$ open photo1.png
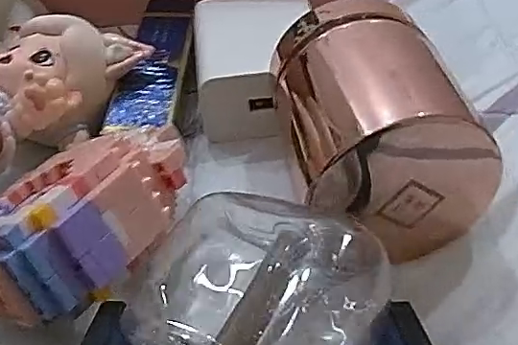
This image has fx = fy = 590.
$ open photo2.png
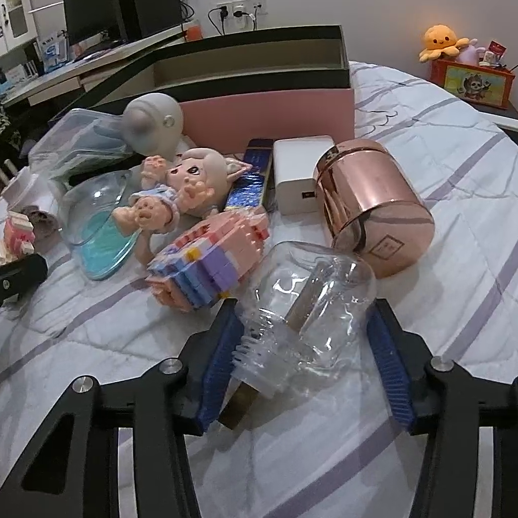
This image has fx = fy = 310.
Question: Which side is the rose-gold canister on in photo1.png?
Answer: right

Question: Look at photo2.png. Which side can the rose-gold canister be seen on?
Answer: right

